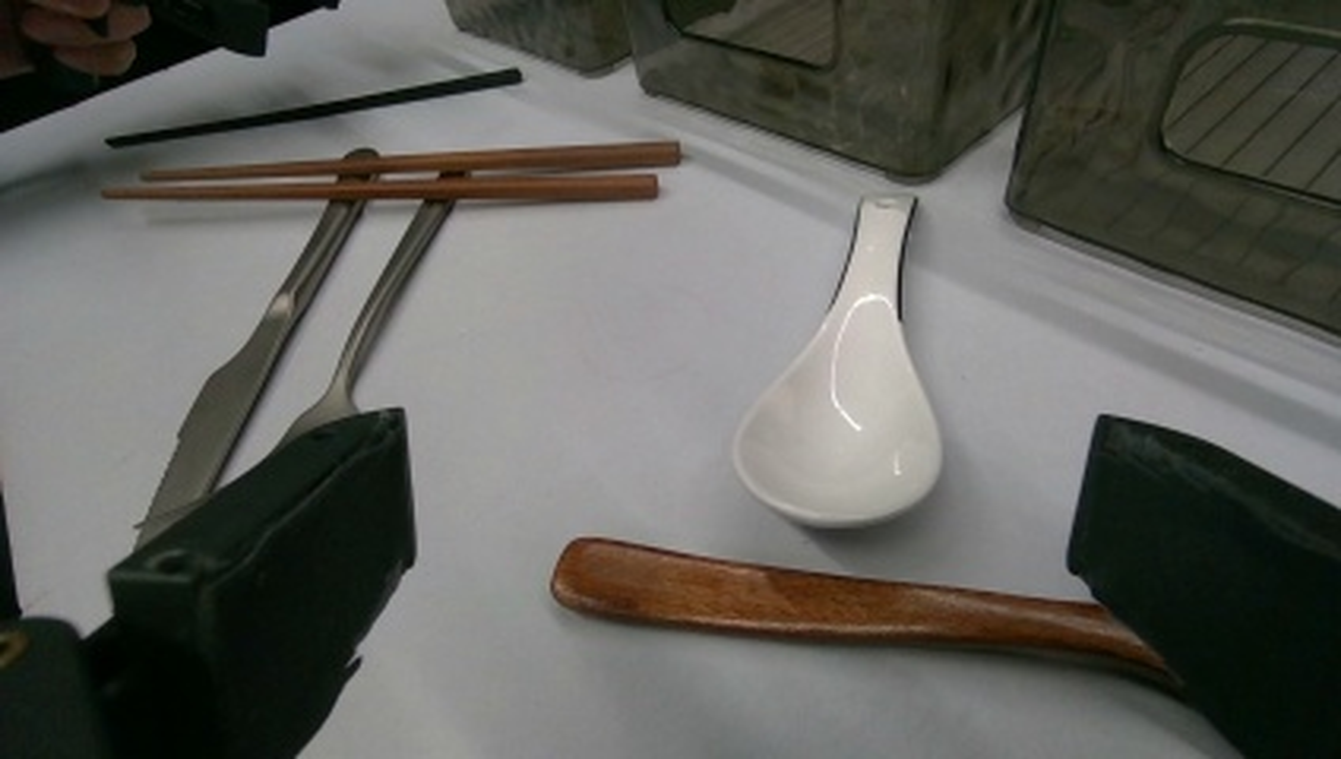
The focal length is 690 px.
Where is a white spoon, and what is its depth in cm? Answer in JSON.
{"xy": [836, 434], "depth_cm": 15.0}
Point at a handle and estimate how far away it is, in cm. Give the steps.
Location: (621, 580)
Endpoints: (862, 641), (870, 578)
Apparent span = √((870 - 862)² + (641 - 578)²) = 64 px
Physical span ≈ 1.2 cm
Depth = focal length · physical span / apparent span = 690 · 1.2 / 64 = 12.9 cm
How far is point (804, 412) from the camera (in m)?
0.156
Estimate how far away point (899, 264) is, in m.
0.184
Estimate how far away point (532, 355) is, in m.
0.202
